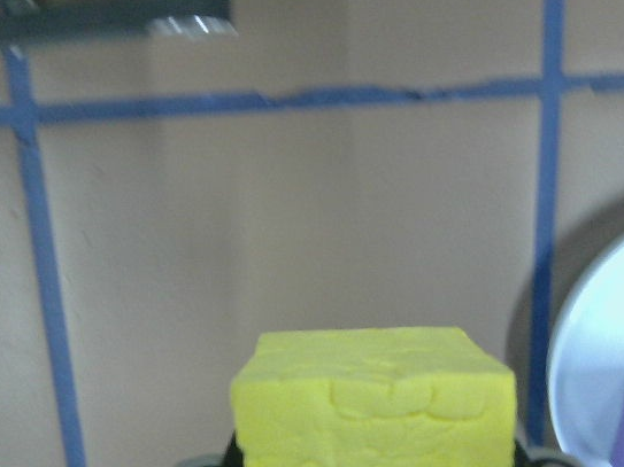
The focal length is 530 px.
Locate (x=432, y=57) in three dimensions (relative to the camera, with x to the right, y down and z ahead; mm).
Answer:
(59, -87, 259)

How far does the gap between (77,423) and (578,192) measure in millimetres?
307

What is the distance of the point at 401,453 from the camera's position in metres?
0.114

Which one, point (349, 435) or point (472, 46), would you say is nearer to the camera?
point (349, 435)

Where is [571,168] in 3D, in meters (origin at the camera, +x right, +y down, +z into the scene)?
(0.139, -0.035, 0.279)

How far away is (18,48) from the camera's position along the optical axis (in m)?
0.247

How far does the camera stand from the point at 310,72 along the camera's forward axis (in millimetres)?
258

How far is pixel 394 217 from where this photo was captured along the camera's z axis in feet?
0.919

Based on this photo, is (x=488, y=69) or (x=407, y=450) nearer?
(x=407, y=450)

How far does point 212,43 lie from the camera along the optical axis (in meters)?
0.253

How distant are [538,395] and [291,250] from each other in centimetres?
17.3

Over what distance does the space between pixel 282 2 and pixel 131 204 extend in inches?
4.89

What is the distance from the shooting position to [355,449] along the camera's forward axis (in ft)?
0.376

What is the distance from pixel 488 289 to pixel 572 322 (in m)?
0.052

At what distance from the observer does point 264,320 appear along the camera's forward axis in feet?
0.946

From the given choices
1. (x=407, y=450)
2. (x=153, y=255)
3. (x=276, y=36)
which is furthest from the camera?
(x=153, y=255)

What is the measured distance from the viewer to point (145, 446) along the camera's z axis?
307 mm
